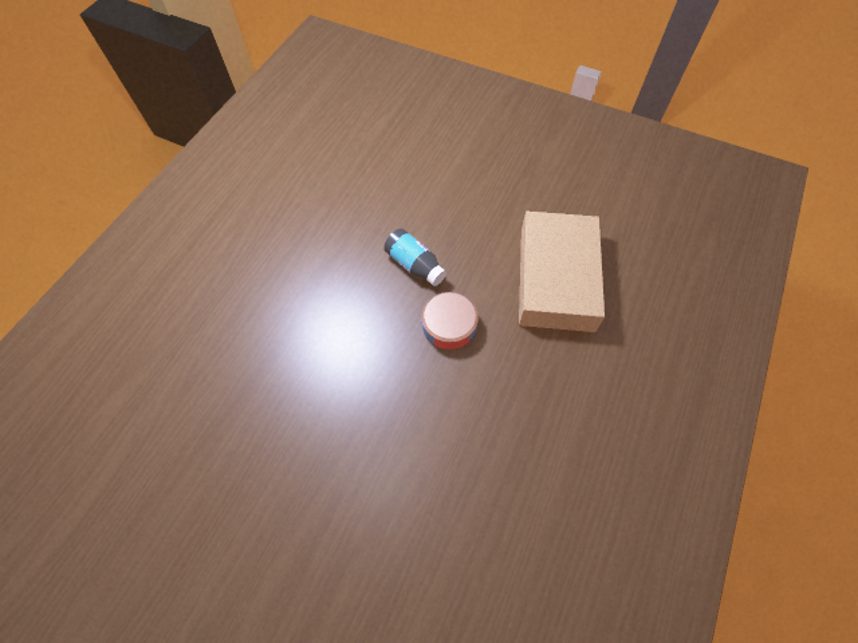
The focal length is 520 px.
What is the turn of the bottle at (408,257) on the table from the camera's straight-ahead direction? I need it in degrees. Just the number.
44
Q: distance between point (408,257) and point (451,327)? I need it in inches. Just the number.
5.4
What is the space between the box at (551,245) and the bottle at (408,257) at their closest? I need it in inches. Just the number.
4.7
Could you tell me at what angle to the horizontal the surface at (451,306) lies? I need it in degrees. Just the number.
0
